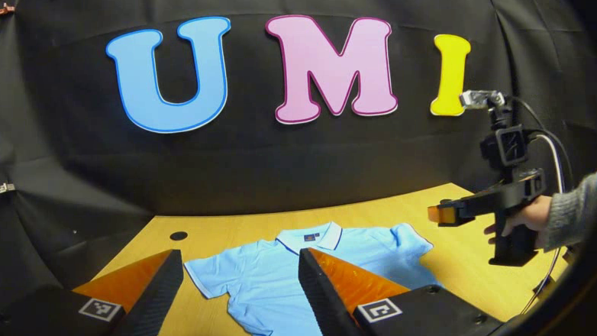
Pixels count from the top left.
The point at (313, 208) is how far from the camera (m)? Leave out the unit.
0.743
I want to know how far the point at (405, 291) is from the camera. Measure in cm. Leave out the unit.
9.7
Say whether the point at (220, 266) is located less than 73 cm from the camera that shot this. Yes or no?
yes
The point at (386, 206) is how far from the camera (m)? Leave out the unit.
0.717
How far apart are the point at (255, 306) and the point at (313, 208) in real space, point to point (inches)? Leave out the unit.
16.5
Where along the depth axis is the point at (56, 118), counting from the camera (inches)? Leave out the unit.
17.0
